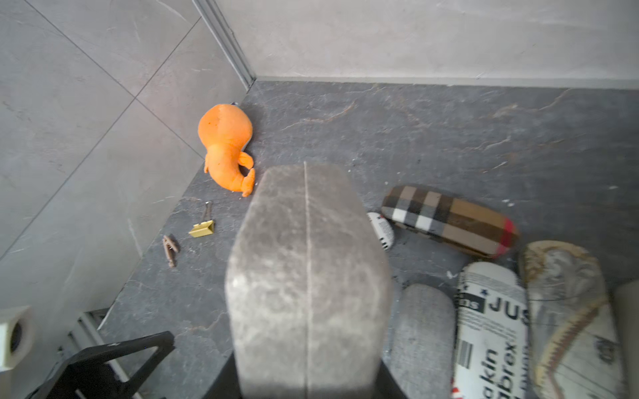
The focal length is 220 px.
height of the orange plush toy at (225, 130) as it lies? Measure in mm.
roughly 91 millimetres
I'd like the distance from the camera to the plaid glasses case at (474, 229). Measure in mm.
roughly 283 millimetres
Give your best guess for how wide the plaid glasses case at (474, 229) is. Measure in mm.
roughly 62 millimetres
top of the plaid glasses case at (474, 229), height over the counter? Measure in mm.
roughly 39 millimetres
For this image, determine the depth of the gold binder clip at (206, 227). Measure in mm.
roughly 477 millimetres
